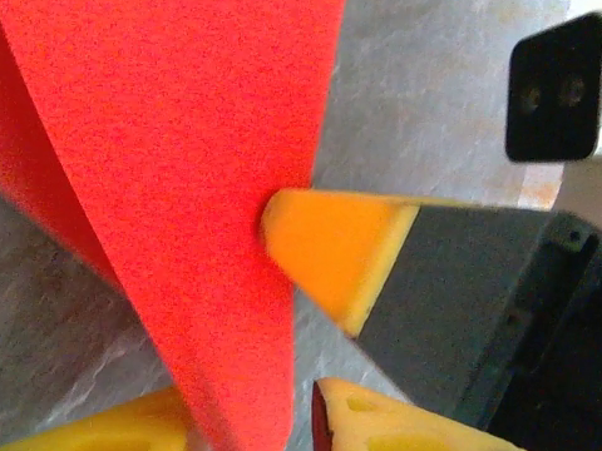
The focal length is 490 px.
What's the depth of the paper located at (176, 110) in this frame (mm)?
Around 97 mm.
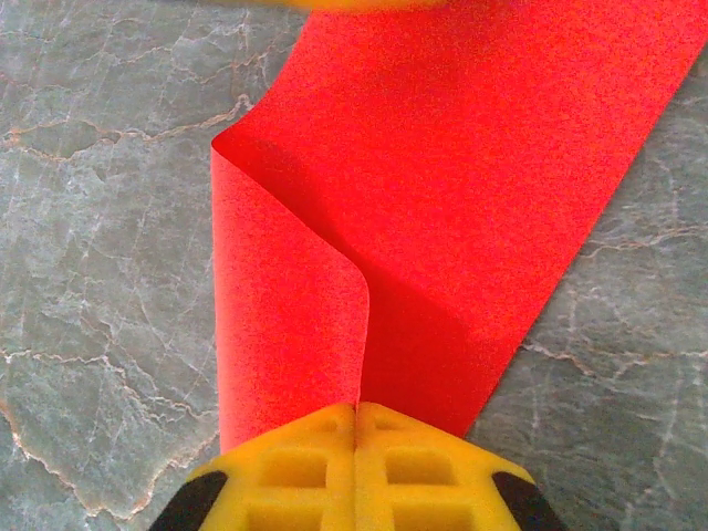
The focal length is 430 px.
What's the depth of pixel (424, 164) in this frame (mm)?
Around 101 mm.
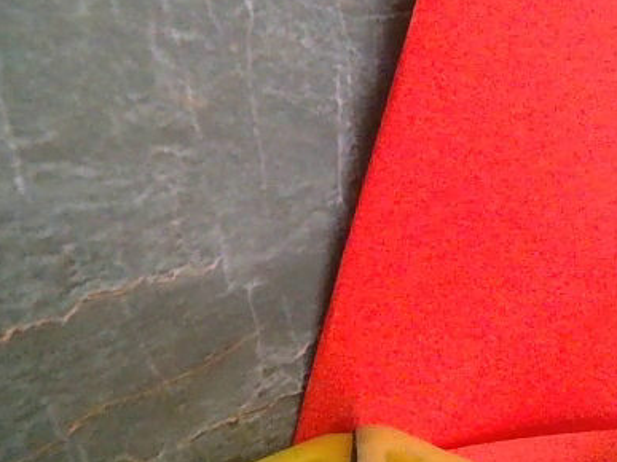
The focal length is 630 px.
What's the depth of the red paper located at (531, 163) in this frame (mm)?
Around 101 mm.
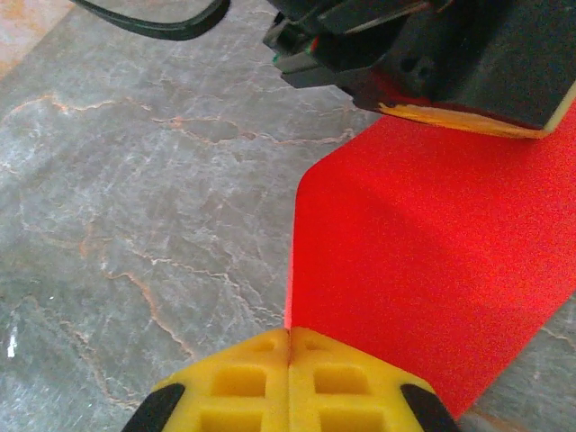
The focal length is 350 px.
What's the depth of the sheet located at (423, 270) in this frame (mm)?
Around 127 mm.
